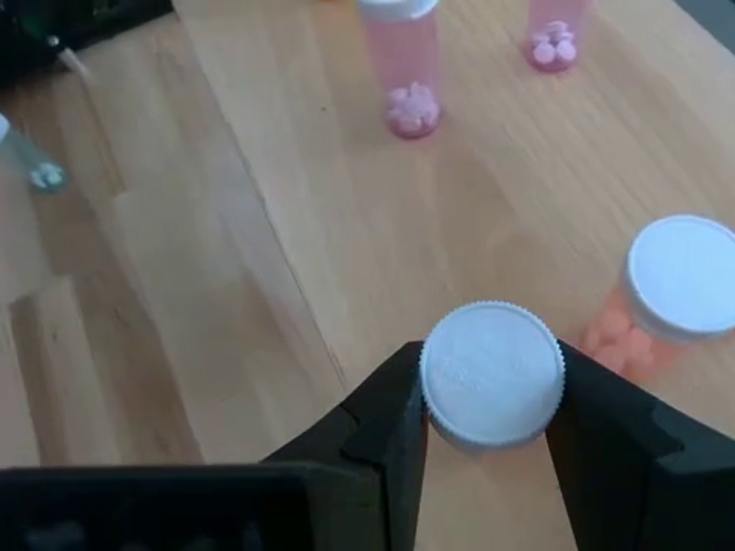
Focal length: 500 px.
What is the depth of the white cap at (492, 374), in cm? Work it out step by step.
Real size: about 2.6 cm
Edge pixels: (482, 301), (502, 445)
Size in the image = sqrt((502 - 482)^2 + (445 - 301)^2) = 145 px
Distance = focal length * real size / size in the image = 500 * 2.6 / 145 = 9.0 cm
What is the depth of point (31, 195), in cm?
37.5
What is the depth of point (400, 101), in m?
0.18
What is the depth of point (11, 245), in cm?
35.7
